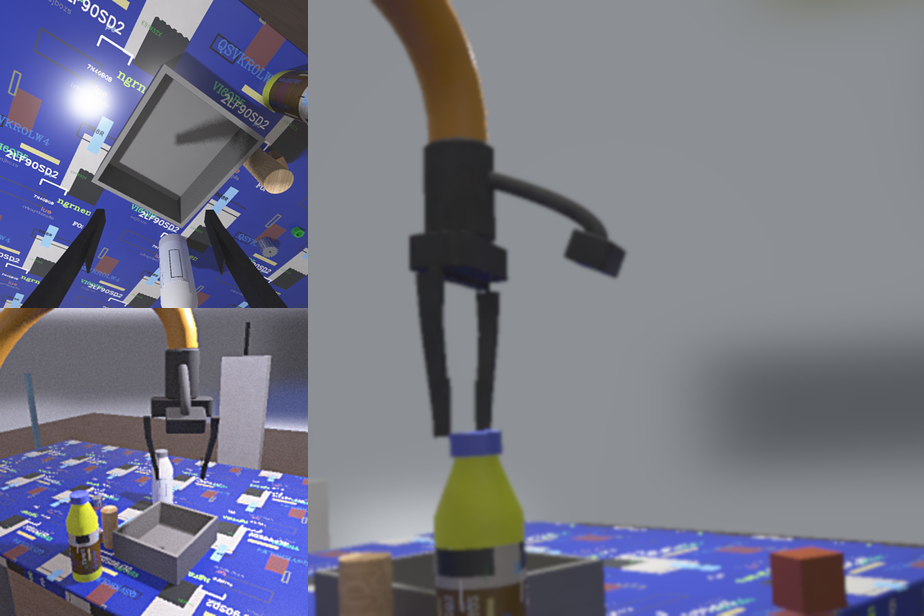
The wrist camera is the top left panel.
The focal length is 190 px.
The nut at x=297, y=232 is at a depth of 34.1 centimetres.
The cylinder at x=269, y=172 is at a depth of 21.3 centimetres.
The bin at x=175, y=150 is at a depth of 28.2 centimetres.
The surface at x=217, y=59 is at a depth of 23.6 centimetres.
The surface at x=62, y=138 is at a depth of 27.7 centimetres.
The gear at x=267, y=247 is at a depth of 34.0 centimetres.
